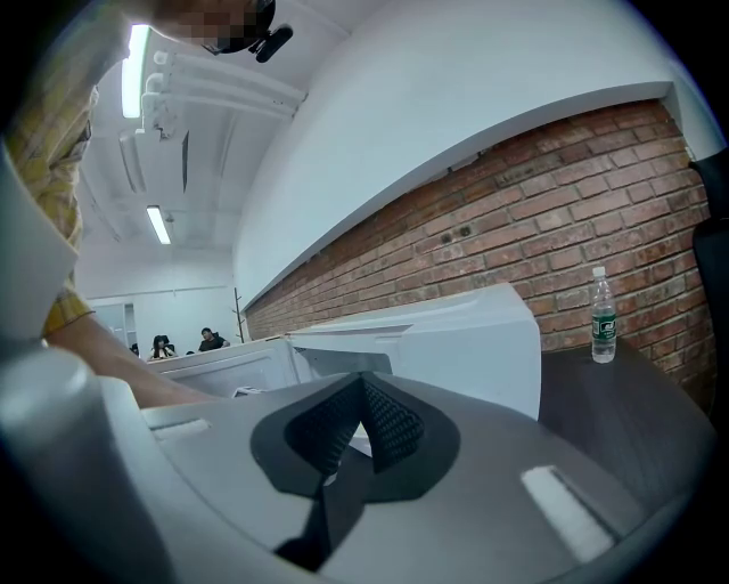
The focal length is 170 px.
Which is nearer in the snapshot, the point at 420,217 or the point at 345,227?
the point at 420,217

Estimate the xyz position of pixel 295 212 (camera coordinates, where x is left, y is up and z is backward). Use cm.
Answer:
(45.7, 50.3, -103.8)

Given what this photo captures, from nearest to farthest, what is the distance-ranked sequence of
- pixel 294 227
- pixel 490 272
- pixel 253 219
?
pixel 490 272, pixel 294 227, pixel 253 219

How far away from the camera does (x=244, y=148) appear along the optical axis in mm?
1492

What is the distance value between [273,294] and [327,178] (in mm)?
1516

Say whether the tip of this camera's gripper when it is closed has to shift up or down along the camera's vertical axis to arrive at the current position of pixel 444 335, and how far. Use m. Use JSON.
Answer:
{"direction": "up", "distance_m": 0.021}

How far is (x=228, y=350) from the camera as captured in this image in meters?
0.29

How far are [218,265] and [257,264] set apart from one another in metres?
2.61

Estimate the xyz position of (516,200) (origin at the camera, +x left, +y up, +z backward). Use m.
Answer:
(-0.461, 0.271, -0.390)

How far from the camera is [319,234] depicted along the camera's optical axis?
860 mm

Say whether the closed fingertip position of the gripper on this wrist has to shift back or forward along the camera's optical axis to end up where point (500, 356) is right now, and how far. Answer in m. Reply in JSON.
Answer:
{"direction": "back", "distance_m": 0.019}

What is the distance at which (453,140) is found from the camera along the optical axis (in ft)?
1.23

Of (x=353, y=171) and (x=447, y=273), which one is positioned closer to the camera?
(x=447, y=273)

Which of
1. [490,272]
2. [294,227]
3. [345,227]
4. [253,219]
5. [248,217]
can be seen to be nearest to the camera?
[490,272]

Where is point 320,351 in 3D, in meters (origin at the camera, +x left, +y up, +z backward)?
(0.116, -0.163, -0.427)

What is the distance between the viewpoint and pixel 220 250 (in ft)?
10.83

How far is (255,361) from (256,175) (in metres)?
2.52

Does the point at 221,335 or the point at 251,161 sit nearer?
the point at 251,161

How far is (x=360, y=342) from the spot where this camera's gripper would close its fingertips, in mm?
108

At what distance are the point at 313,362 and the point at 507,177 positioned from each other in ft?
2.58

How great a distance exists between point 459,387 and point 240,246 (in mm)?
3469

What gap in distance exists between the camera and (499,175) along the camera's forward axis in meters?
0.41

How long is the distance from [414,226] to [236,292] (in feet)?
9.70

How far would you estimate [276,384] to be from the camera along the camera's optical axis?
0.34m

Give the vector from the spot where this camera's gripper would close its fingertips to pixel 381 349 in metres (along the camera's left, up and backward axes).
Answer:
(-0.025, -0.016, -0.085)

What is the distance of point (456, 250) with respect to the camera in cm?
54.8

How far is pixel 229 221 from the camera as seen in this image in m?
2.73
